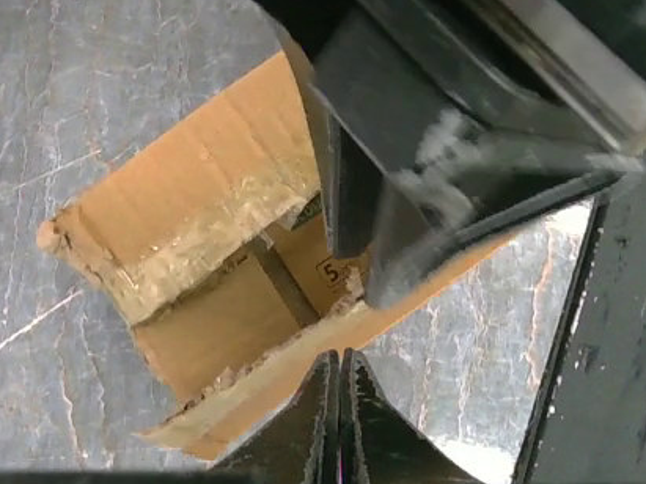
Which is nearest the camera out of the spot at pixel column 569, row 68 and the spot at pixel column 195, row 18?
spot at pixel column 569, row 68

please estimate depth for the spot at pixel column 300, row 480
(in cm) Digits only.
7

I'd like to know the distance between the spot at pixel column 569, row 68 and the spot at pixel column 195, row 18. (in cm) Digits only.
38

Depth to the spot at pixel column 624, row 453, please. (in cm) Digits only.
36

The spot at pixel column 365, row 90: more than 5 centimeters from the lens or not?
Yes.

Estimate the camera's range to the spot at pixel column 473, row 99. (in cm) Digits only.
7

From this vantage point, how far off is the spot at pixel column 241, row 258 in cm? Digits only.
26

